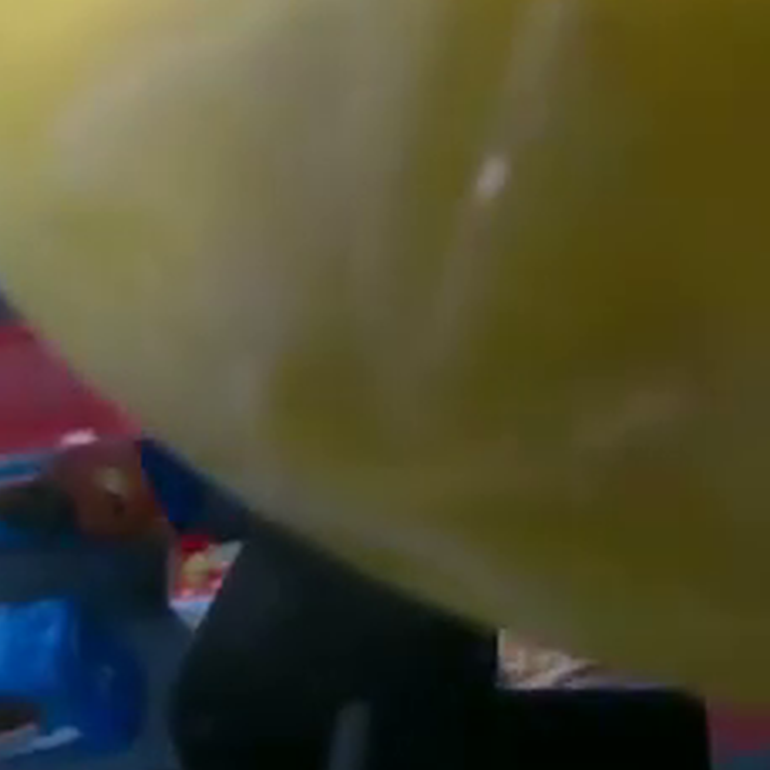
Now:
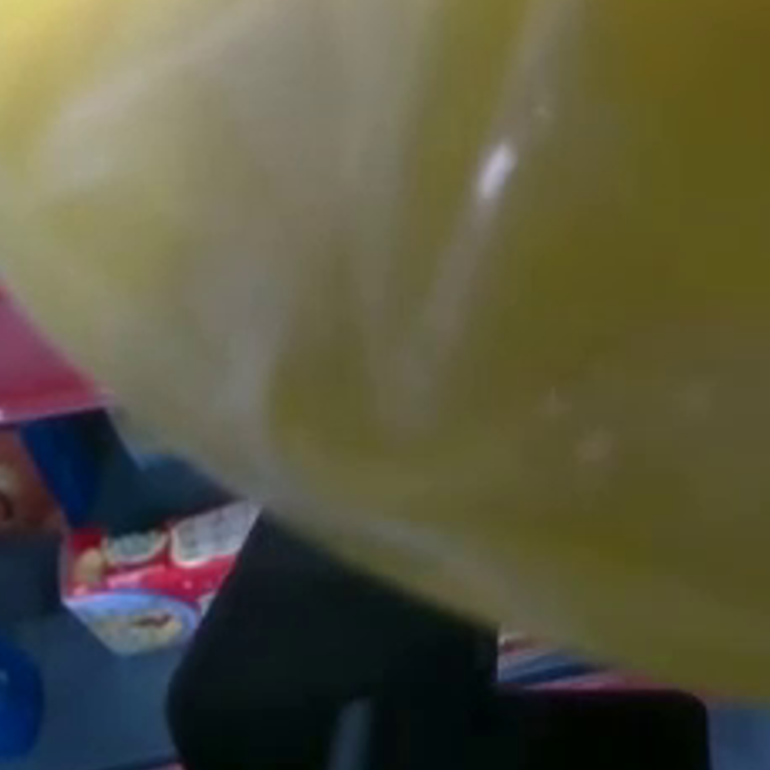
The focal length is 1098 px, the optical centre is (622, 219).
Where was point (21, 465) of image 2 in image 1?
[133, 469]
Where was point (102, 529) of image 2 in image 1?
[207, 535]
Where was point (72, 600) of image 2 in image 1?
[178, 601]
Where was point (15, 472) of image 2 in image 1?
[126, 475]
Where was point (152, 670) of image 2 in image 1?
hidden
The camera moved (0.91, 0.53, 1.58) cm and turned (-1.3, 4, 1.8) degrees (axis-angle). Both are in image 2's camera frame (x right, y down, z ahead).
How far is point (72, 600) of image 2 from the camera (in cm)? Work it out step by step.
In image 1: (178, 601)
Lens distortion: too large to triangulate
Depth by eye: about 55.7 cm
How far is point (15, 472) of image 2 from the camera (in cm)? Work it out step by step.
In image 1: (126, 475)
Lens distortion: too large to triangulate
Depth by eye: about 60.2 cm
